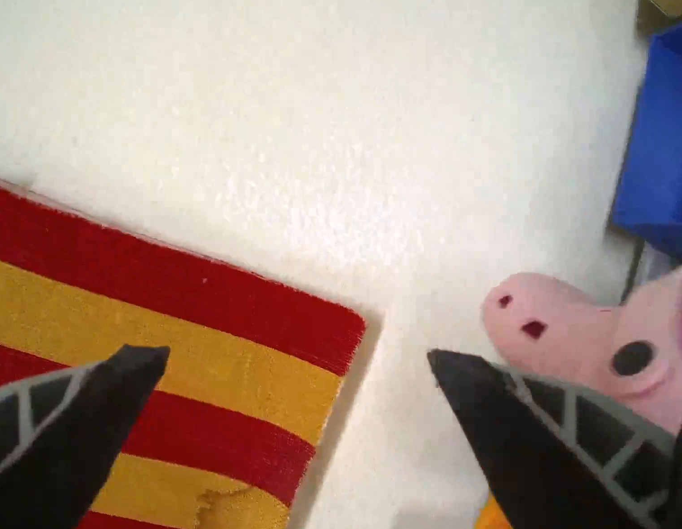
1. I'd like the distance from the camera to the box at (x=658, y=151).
Roughly 330 millimetres
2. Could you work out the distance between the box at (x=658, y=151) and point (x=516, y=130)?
Roughly 114 millimetres
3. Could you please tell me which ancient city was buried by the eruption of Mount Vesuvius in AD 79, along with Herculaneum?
Pompeii
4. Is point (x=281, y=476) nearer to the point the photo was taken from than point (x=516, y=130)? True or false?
True
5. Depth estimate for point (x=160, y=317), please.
Roughly 268 millimetres
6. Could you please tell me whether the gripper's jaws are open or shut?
The gripper's jaws are open, with a wide gap between them.
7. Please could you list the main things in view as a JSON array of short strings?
["red and yellow striped flat item", "pink pig toy", "blue box-like object", "white surface", "black and grey gripper fingers"]
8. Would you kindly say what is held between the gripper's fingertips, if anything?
Nothing is between the fingertips.
